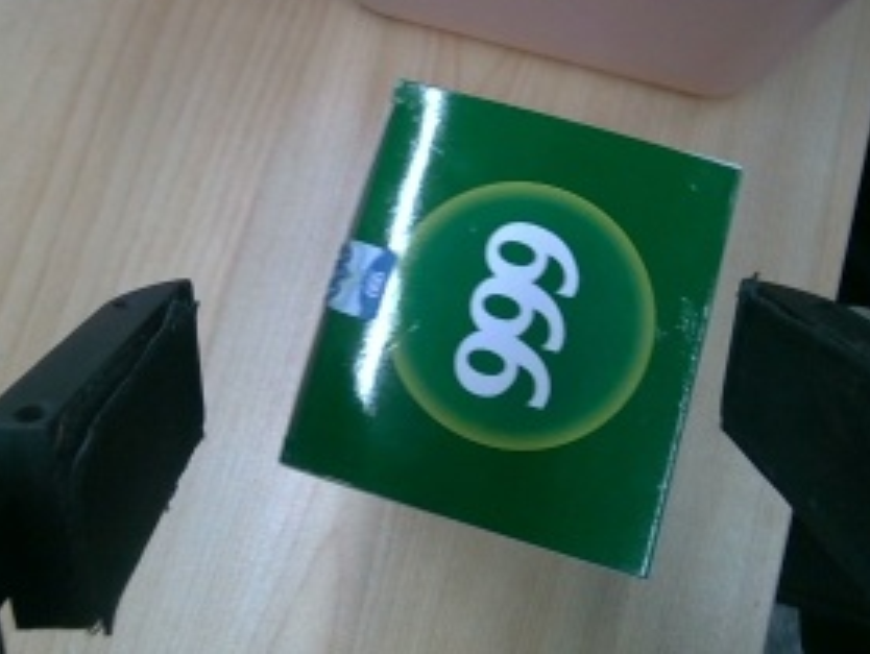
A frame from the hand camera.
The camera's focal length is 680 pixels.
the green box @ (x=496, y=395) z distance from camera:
13 cm.
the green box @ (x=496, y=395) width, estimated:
7 cm.
